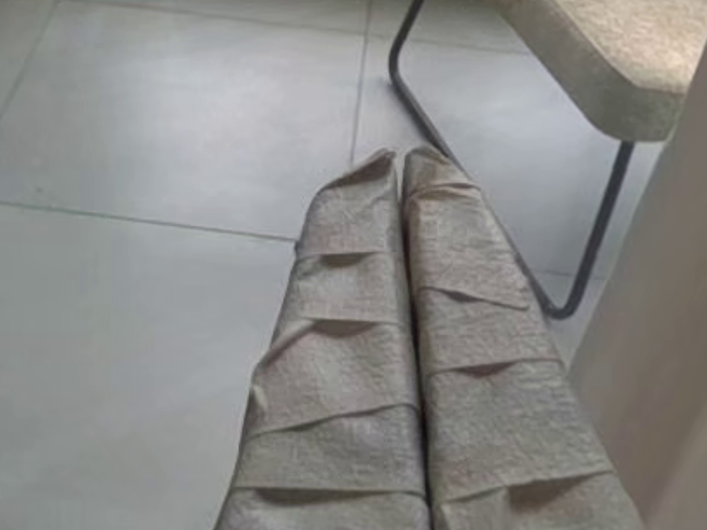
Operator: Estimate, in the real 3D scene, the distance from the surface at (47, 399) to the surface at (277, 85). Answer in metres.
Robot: Approx. 0.735 m
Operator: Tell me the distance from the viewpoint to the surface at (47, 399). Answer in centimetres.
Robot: Approx. 142.6 cm
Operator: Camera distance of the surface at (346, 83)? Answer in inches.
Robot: Approx. 76.3 in
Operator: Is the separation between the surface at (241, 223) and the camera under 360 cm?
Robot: Yes
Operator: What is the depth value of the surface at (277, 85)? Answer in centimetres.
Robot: Approx. 191.3 cm
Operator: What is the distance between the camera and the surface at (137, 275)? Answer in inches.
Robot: Approx. 62.5 in
